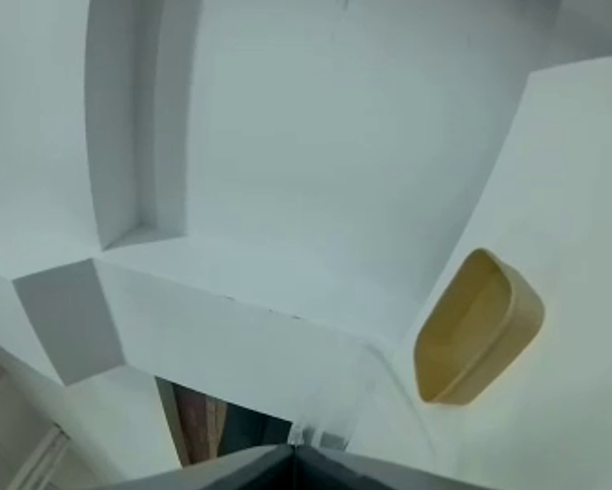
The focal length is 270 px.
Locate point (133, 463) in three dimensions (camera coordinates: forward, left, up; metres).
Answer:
(1.427, 1.336, -1.580)

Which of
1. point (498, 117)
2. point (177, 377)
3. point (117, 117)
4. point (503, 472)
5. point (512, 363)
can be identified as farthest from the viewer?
point (177, 377)

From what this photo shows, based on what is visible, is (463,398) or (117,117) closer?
(463,398)

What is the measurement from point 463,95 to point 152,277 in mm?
723

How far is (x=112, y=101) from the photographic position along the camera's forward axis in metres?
0.519

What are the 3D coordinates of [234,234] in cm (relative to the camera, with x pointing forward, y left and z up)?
(68.7, 17.9, 3.1)

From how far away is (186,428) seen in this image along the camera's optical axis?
46.70 inches

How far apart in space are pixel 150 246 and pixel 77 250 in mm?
188

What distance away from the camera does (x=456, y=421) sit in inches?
9.55

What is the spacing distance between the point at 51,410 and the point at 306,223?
248.8cm

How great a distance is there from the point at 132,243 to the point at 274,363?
46.9 cm

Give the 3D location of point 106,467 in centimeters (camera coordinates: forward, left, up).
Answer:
(178.4, 206.3, -211.5)

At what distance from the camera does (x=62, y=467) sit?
68.14 inches

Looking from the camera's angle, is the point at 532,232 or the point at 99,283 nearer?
the point at 532,232

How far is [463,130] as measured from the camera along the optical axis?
505 millimetres

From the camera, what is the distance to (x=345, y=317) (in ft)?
1.797

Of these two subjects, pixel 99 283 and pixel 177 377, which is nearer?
pixel 99 283

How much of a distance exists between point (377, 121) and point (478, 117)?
19.6cm

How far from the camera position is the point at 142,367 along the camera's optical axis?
0.708 metres

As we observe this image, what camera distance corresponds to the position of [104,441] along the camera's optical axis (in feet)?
4.450

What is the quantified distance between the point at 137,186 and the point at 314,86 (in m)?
0.501

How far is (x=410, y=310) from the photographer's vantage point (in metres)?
0.625

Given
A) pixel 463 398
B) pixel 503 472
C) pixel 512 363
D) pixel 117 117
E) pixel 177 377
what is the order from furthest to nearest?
pixel 177 377
pixel 117 117
pixel 463 398
pixel 512 363
pixel 503 472
